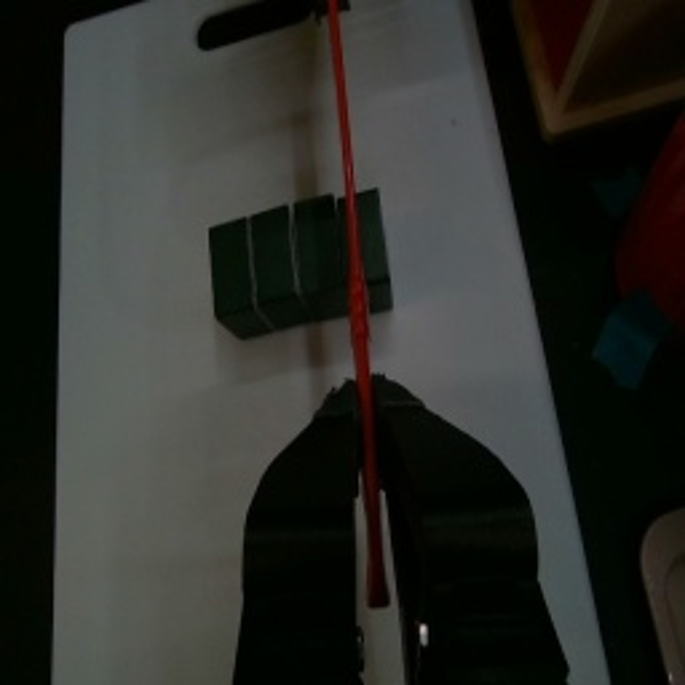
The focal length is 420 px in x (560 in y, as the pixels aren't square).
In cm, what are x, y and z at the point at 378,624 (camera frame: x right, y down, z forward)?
(1.7, 10.4, 20.6)

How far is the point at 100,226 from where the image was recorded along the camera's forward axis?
27.2cm

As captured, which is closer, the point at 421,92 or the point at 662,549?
the point at 662,549

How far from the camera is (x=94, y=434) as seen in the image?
0.24m

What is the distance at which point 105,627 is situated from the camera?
22.4 centimetres

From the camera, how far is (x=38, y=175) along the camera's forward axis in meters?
0.29

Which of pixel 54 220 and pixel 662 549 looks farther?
pixel 54 220

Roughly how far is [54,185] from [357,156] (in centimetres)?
20.7

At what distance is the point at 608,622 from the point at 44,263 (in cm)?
35.8

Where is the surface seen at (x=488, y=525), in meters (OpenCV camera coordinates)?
(0.025, 0.024, 0.072)

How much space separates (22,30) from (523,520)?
415 mm

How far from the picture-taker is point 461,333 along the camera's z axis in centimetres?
22.8

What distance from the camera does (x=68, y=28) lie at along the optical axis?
308mm

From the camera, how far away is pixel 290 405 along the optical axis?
0.23 meters

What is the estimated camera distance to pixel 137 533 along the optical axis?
0.758 ft

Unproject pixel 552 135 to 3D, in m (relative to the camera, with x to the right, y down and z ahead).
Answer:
(0.119, -0.089, 0.237)

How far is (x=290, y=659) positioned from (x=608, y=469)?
199 mm

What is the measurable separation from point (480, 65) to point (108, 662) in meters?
0.33

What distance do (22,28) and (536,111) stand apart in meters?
0.37

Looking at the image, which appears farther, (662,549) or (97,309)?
(97,309)

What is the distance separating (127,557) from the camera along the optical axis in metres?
0.23
